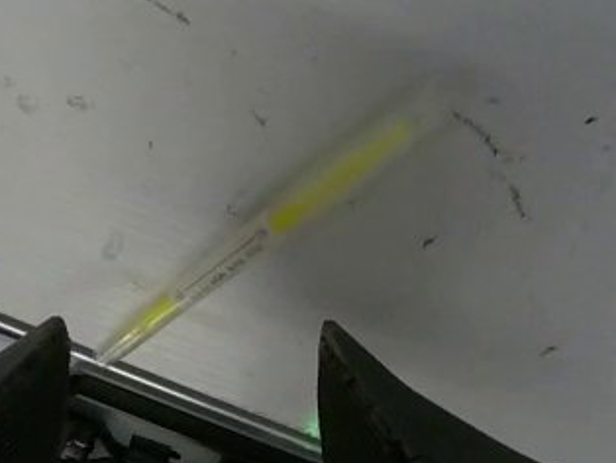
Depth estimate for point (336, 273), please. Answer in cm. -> 22.4 centimetres.
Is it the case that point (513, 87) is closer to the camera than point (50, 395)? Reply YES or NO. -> NO.
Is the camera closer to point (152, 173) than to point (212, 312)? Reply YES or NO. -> YES.
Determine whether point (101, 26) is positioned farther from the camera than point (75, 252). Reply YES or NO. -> NO.
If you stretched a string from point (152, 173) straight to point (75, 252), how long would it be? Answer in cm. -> 4.8 centimetres.
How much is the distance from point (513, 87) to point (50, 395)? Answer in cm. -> 11.7 centimetres.
